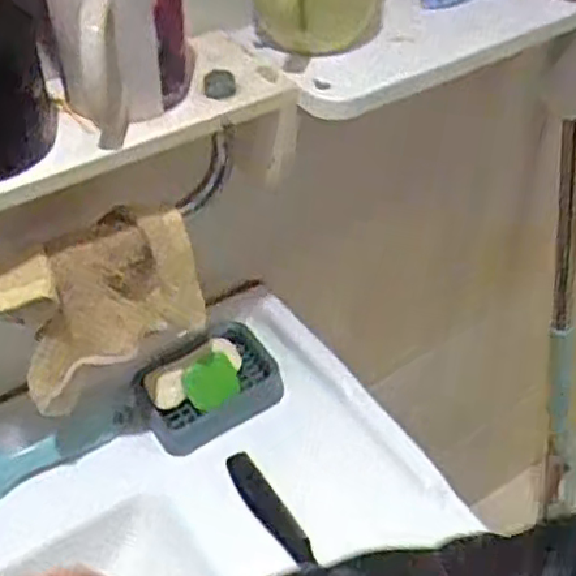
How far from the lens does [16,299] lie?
502mm

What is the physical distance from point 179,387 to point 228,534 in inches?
4.97

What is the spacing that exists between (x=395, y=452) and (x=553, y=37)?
340 millimetres

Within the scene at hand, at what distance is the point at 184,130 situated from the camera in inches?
19.67

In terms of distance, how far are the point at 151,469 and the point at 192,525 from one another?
0.057 meters

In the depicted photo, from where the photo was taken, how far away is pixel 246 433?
68.4 cm

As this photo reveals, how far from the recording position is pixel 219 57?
1.815 ft

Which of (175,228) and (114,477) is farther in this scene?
(114,477)

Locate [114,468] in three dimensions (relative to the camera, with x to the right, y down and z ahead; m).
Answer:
(-0.141, 0.146, 0.667)

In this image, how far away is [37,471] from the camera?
25.85 inches

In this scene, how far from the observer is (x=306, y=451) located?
666 millimetres

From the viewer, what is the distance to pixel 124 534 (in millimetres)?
650

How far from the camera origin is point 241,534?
0.643 meters

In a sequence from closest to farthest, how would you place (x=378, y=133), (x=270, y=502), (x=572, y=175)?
1. (x=270, y=502)
2. (x=378, y=133)
3. (x=572, y=175)

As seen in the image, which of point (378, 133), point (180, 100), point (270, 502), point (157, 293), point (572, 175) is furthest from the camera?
point (572, 175)

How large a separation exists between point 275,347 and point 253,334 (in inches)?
0.88

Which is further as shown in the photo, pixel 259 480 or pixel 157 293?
pixel 259 480

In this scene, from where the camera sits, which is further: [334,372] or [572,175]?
[572,175]

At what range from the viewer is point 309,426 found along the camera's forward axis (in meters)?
0.677

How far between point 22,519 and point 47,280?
0.234 m

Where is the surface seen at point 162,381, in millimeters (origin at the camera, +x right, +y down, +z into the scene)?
(-105, 78, 690)

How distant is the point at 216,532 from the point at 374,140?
1.483 feet

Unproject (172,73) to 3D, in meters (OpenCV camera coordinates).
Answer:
(-0.069, -0.128, 0.491)
